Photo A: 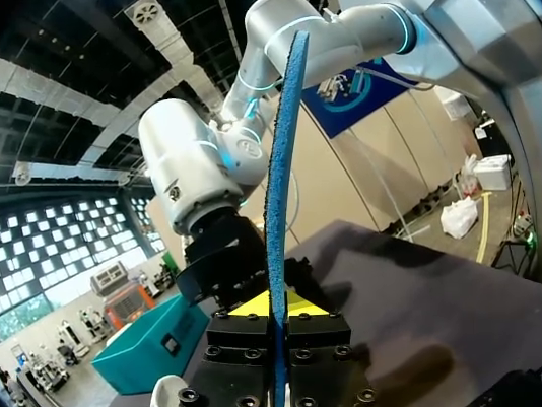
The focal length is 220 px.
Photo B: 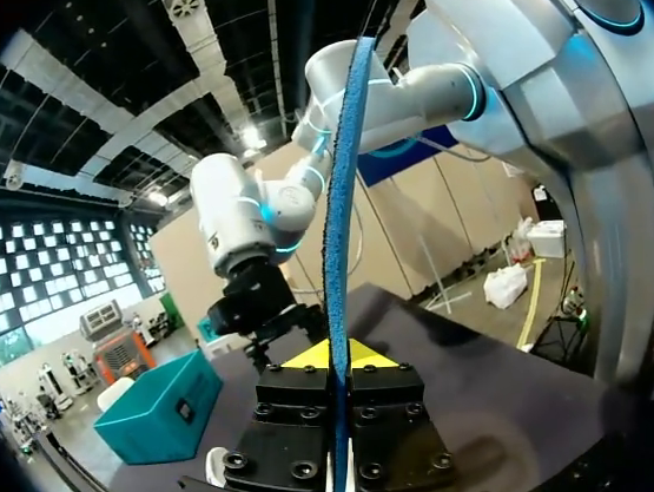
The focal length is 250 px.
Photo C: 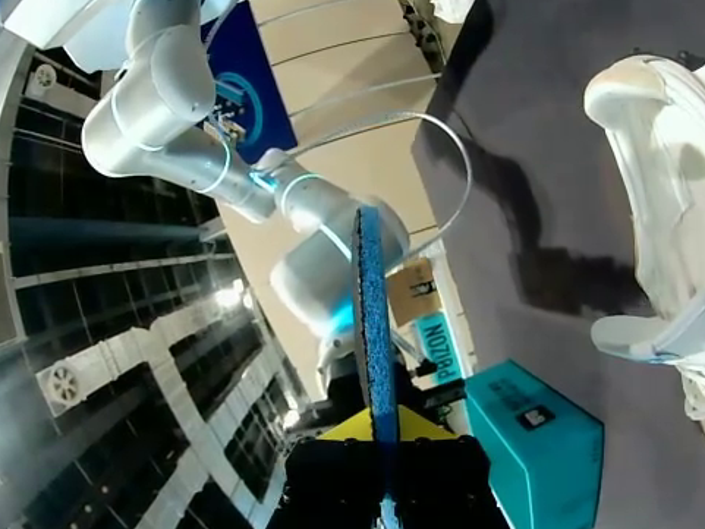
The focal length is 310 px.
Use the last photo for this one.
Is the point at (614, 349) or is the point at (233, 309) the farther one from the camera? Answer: the point at (233, 309)
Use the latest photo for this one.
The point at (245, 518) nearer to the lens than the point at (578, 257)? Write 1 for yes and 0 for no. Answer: 0
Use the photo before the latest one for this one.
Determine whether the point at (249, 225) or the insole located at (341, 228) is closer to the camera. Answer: The insole located at (341, 228), by the look of it.
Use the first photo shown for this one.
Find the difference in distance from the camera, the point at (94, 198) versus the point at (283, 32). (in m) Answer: 5.94 m, approximately.
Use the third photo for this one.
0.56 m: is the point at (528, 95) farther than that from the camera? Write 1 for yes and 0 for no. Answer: 0
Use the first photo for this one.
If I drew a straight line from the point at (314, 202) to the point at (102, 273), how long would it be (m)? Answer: Roughly 3.02 m.
